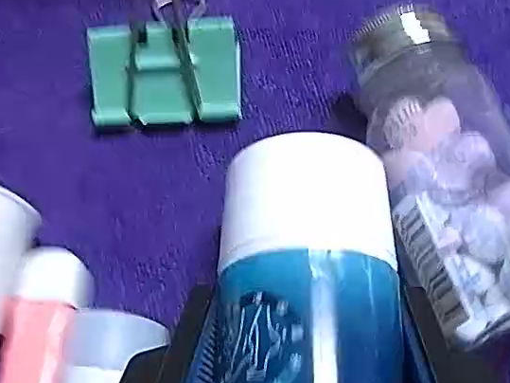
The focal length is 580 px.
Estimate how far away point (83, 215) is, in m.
0.144
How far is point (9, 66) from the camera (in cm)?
16.7
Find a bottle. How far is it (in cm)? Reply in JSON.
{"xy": [486, 235], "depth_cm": 11.9}
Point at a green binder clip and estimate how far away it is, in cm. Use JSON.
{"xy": [176, 68], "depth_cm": 15.3}
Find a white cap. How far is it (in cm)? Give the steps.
Location: (307, 188)
Edges: (224, 203), (387, 198)
Apparent size = sqrt((387 - 224)**2 + (203 - 198)**2) = 163 px
Physical size ~ 3.3 cm
Distance = focal length * physical size / apparent size = 580 * 3.3 / 163 = 11.7 cm
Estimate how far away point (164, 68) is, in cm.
15.3
